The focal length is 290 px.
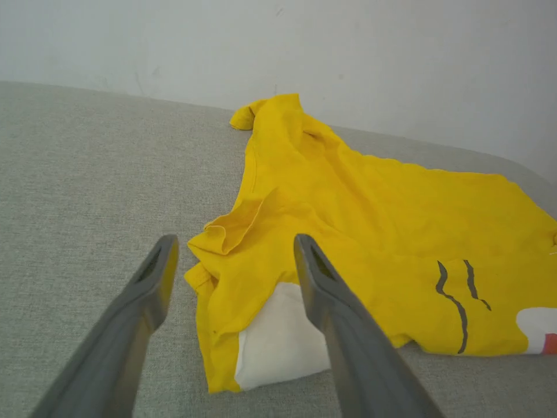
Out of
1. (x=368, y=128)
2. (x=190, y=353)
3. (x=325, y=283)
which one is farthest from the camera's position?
(x=368, y=128)

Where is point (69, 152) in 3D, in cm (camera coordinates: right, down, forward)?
(-19.5, -5.2, 24.4)

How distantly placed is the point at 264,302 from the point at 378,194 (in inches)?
7.11

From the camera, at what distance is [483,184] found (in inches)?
15.39

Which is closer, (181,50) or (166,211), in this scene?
(166,211)

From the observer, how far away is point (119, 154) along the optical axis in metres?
0.26

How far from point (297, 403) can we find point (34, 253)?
185 millimetres

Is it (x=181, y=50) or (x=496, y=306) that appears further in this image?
(x=181, y=50)

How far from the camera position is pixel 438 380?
197 millimetres

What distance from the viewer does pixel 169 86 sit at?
1.728 ft

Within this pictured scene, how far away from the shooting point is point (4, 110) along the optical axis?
278 mm

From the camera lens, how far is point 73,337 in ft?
0.47

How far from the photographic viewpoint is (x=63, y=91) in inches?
13.61

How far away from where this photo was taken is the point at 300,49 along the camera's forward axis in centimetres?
53.1

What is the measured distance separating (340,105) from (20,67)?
62.3 centimetres

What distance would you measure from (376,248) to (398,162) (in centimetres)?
18.3

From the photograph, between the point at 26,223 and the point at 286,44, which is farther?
the point at 286,44

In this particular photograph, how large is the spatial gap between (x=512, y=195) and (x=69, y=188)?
49.4 centimetres

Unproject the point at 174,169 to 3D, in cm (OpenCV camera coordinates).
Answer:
(-9.8, -3.7, 26.0)

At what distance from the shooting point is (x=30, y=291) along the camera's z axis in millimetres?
151

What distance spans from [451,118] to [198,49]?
59.7 cm

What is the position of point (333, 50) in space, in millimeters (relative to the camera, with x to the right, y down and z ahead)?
(104, -301, 544)

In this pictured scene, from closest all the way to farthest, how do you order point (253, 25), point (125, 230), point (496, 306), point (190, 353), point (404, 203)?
1. point (190, 353)
2. point (125, 230)
3. point (496, 306)
4. point (404, 203)
5. point (253, 25)
